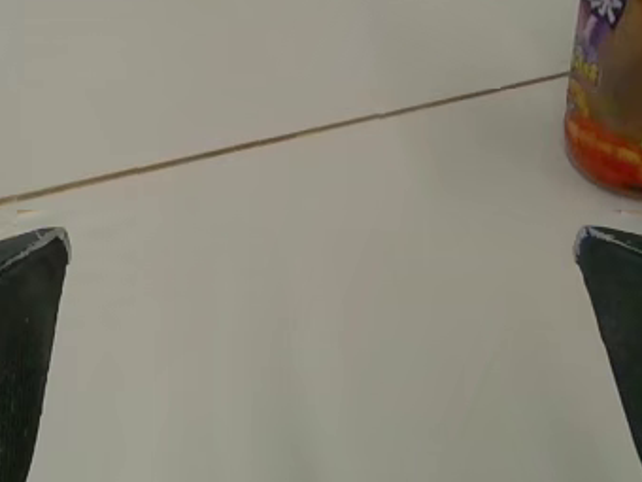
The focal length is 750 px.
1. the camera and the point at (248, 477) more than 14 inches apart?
no
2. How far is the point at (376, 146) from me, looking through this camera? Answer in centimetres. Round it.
33 centimetres
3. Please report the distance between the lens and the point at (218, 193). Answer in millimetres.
317 millimetres
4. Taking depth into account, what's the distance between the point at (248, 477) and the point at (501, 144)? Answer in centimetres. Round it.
17 centimetres
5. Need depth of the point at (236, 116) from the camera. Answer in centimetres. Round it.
35 centimetres
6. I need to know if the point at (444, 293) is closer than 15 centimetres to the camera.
no
